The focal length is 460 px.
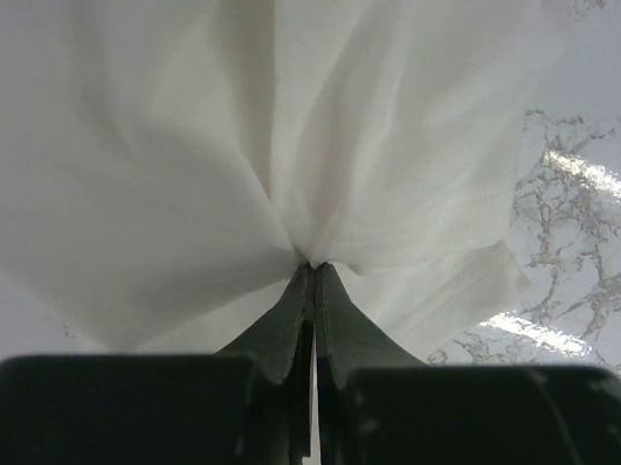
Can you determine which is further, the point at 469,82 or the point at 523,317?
the point at 523,317

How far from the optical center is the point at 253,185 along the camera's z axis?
14.5 cm

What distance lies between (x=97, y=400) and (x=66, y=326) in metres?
0.140

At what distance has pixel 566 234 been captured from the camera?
180mm

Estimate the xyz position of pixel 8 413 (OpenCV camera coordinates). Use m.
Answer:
(-0.021, 0.013, 0.033)

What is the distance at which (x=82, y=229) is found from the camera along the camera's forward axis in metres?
0.143

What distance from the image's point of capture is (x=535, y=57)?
0.485 ft

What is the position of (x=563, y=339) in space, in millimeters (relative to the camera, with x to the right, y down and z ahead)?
(113, 48, 203)

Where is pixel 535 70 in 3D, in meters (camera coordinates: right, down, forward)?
(0.075, -0.054, 0.150)

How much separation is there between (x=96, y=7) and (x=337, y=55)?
6.7 cm

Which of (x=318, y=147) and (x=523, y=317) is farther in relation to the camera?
(x=523, y=317)

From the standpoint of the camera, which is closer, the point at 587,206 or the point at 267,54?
the point at 267,54

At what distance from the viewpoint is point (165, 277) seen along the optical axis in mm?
153

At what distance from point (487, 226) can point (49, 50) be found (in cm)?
15.1

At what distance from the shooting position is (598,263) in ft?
0.623

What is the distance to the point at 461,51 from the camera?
141mm

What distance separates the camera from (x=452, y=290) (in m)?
0.181

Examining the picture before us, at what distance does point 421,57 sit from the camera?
0.459 ft

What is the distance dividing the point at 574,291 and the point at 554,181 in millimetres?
55

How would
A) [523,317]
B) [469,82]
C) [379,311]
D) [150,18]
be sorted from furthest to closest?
[523,317] → [379,311] → [469,82] → [150,18]

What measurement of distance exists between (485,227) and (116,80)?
5.25 inches

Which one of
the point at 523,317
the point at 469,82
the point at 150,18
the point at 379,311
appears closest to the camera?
the point at 150,18
